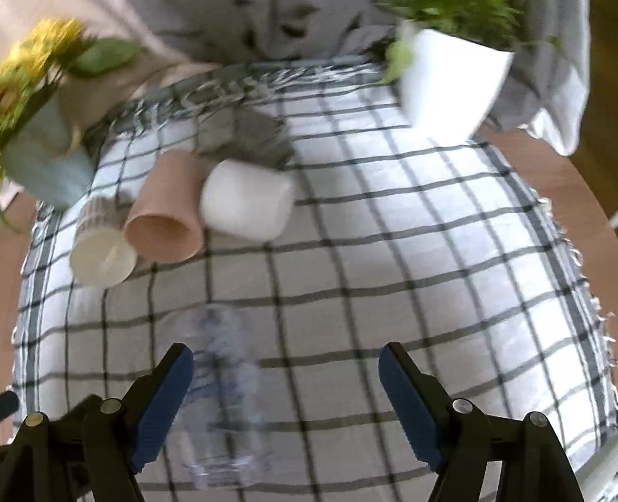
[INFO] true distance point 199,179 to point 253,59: 25 centimetres
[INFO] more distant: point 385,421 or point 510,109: point 510,109
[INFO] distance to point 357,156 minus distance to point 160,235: 6 centimetres
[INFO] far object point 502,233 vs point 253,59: point 253,59
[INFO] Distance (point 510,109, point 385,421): 46 centimetres
